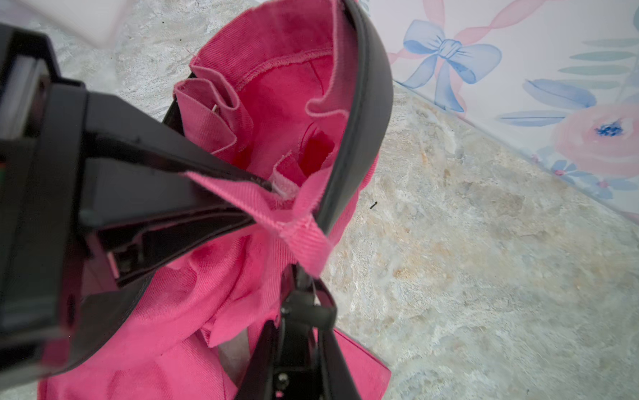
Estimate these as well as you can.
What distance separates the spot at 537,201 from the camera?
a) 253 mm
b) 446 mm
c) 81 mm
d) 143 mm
b)
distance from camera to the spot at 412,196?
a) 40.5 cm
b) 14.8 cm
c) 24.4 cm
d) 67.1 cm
a)
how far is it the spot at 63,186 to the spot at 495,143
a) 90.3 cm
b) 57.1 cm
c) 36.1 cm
b)
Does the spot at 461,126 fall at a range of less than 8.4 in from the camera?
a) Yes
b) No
b)
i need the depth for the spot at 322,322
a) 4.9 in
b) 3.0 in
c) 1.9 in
b)
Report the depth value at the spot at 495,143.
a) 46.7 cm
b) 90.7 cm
a)
